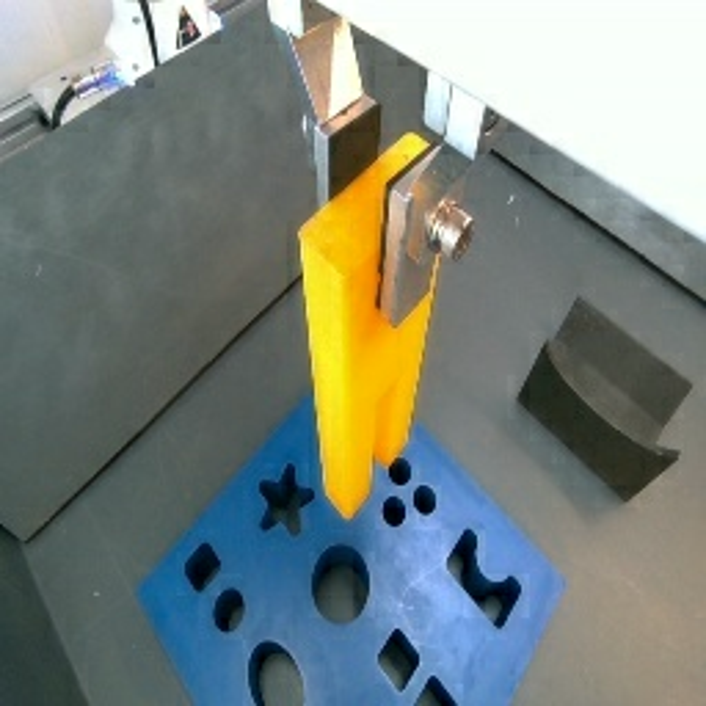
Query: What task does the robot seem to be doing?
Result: Inserting a piece into a matching hole
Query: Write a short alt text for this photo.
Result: A metal gripper holds a yellow piece above a board with cut-out holes on a grey surface.
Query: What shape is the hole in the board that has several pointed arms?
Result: Star
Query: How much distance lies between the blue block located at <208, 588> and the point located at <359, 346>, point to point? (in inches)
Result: About 9.4 inches.
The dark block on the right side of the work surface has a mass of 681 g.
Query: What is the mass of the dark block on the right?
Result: 681 g
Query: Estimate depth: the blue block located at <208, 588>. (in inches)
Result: About 12.6 inches.
